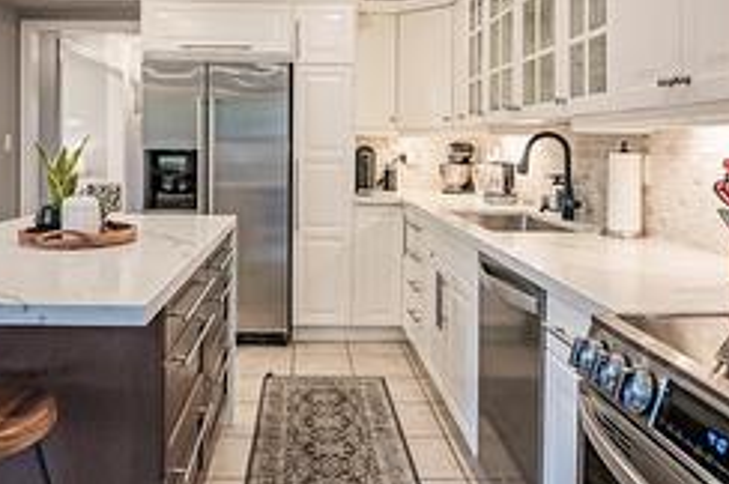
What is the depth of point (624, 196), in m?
2.744
